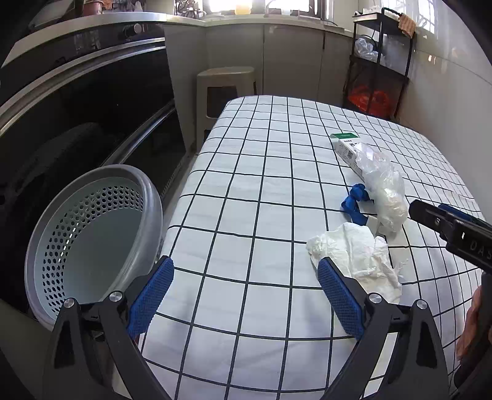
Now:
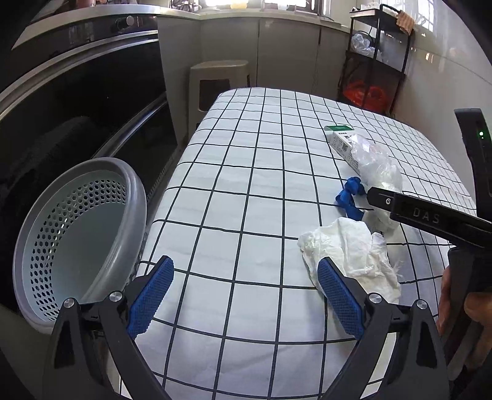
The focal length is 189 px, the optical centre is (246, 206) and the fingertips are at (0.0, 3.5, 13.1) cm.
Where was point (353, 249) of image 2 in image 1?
[357, 252]
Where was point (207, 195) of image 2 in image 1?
[220, 202]
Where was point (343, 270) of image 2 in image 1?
[347, 271]
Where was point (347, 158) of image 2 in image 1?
[352, 165]
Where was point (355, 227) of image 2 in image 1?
[359, 231]
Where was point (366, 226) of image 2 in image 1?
[369, 230]
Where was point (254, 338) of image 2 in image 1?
[266, 334]
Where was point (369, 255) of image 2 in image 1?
[371, 258]
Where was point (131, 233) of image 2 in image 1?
[149, 239]
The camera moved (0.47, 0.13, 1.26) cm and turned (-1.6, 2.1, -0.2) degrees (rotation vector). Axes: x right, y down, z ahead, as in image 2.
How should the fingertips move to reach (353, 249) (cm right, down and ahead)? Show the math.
Same point in image 1: (357, 252)
Lens distortion: too large to triangulate
Depth by eye ≈ 13.1 cm
Right of the camera ≈ 8.6 cm
Down from the camera ≈ 3.5 cm
From the fingertips = (right, down, depth) − fingertips = (8.6, 3.5, 13.1) − (0.0, 3.5, 13.1) = (8.6, 0.0, 0.0) cm
Between the fingers? no
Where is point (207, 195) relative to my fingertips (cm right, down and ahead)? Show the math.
Same point in image 1: (220, 202)
Lens distortion: small
Without the rotation = (220, 202) rotated by (1.6, -2.1, 0.2) degrees = (213, 197)
Shift in x = 213 − 207 = 6 px, too small to triangulate
Depth by eye ≈ 20.0 cm
Right of the camera = (x − centre x) × depth ÷ focal length = (207 − 246) × 20.0 ÷ 189 = -4.1 cm
Down from the camera = (y − centre y) × depth ÷ focal length = (195 − 206) × 20.0 ÷ 189 = -1.2 cm
From the fingertips = (right, down, depth) − fingertips = (-4.1, -1.2, 20.0) − (0.0, 3.5, 13.1) = (-4.1, -4.7, 6.9) cm
Between the fingers? no
